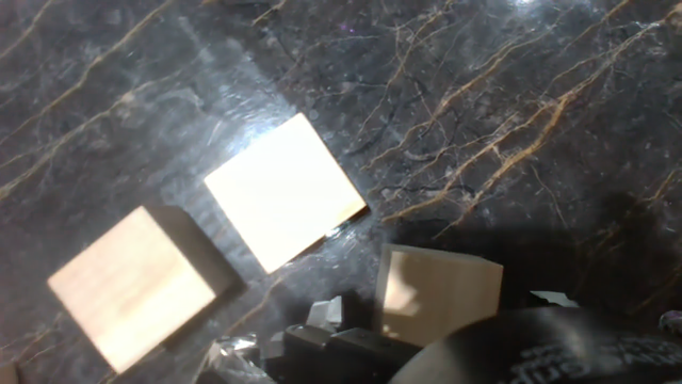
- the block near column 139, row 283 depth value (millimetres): 198
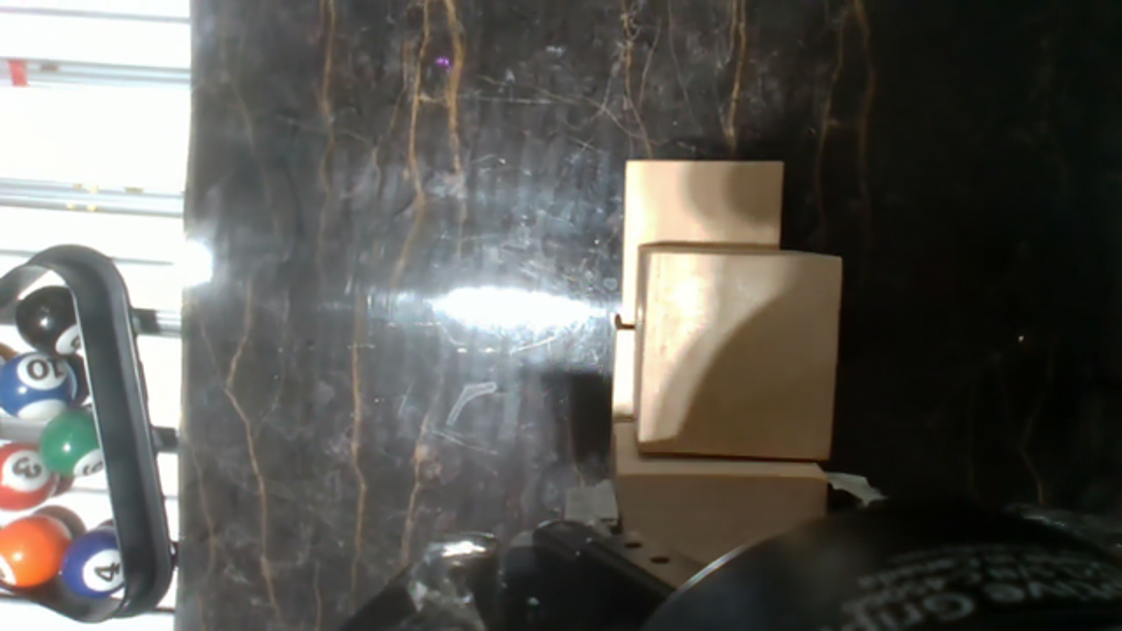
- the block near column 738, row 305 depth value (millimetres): 195
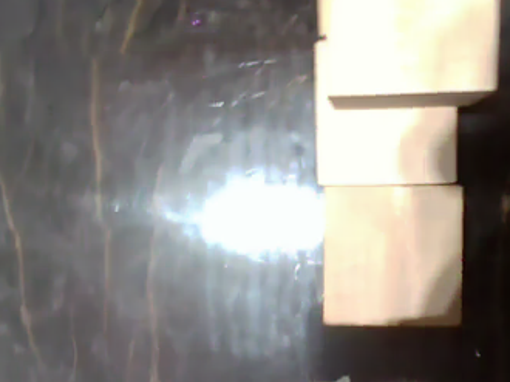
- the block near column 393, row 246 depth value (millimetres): 249
